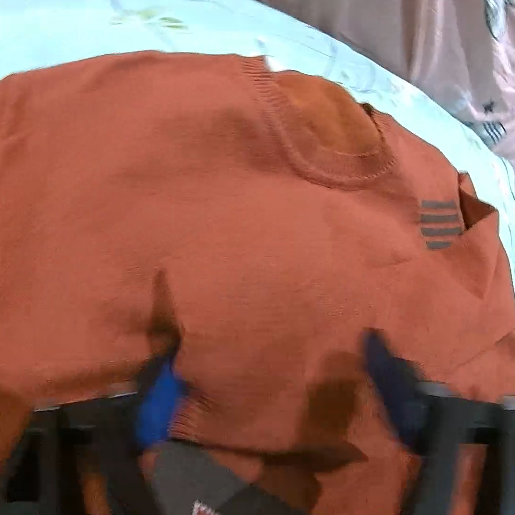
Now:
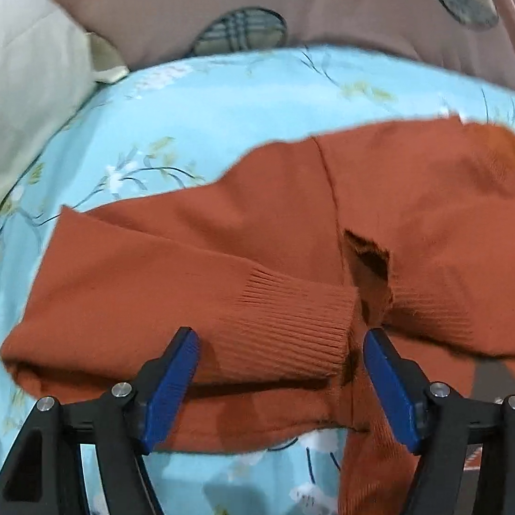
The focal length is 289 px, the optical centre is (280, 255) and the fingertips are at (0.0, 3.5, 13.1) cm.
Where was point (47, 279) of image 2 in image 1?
out of view
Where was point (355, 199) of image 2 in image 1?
[22, 170]
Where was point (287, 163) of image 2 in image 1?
out of view
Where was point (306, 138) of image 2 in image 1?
[1, 81]
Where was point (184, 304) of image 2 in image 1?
out of view
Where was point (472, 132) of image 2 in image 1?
[279, 81]
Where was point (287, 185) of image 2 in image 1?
out of view
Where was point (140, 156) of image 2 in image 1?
out of view
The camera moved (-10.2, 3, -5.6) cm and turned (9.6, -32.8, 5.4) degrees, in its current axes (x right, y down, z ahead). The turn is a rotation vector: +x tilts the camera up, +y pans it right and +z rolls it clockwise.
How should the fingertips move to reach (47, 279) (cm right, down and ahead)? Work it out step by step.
In image 1: out of view, so can't triangulate
Depth by eye: about 14.3 cm
Right of the camera: about -15.2 cm
Down from the camera: about 1.6 cm
Offset = (right, down, depth) - fingertips = (-15.2, 1.6, 14.3) - (0.0, 3.5, 13.1) = (-15.2, -1.9, 1.2) cm
Between the fingers? no
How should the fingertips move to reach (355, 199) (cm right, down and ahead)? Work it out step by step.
In image 1: (22, 170)
Lens distortion: too large to triangulate
Depth by eye: about 18.2 cm
Right of the camera: about 4.9 cm
Down from the camera: about -3.6 cm
Offset = (right, down, depth) - fingertips = (4.9, -3.6, 18.2) - (0.0, 3.5, 13.1) = (4.9, -7.1, 5.1) cm
Between the fingers? no
